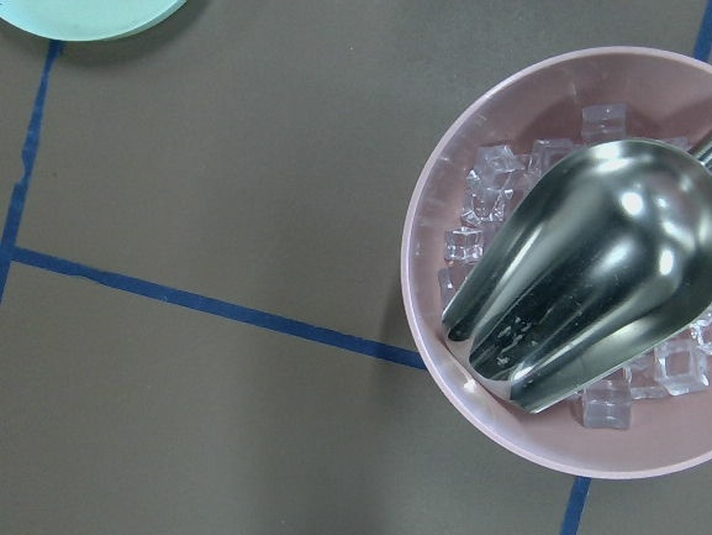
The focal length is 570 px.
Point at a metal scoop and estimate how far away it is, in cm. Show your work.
Pixel: (612, 256)
Edges: (585, 148), (689, 323)
Apparent size = √((689 − 585)² + (323 − 148)²) = 204 px
Actual size ≈ 9.5 cm
Depth = focal length × actual size / apparent size = 570 × 9.5 / 204 = 26.5 cm
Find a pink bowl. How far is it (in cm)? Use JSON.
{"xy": [679, 95], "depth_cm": 28.6}
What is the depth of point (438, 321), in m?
0.30
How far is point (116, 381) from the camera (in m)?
0.37
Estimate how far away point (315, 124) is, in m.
0.36
